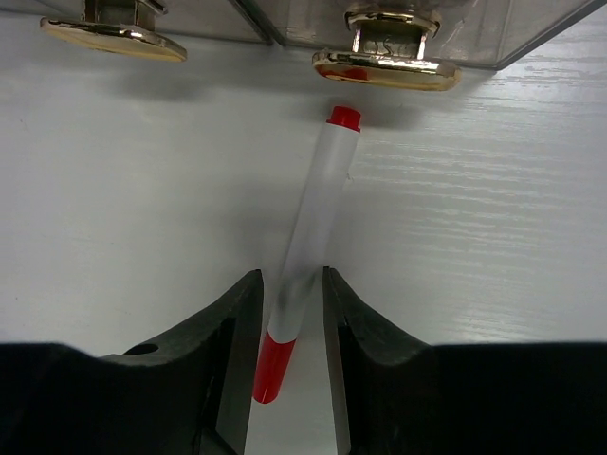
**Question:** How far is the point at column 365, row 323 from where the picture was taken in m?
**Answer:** 0.09 m.

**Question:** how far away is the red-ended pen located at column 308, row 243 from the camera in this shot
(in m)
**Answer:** 0.15 m.

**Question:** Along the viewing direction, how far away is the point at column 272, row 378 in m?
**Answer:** 0.16 m.

